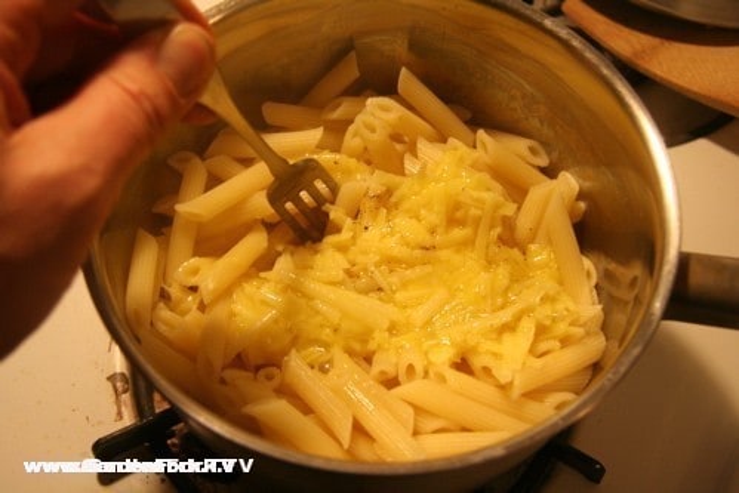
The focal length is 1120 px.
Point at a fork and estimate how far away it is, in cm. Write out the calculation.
Position in the image: (289, 179)
Edge pixels: (209, 82), (325, 230)
Size in pixels = √((325 - 209)² + (230 - 82)²) = 188 px
True size ≈ 7.8 cm
Depth = focal length · true size / size in pixels = 1120 · 7.8 / 188 = 46.5 cm
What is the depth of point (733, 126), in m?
0.543
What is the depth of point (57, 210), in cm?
32.9
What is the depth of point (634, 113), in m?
0.420
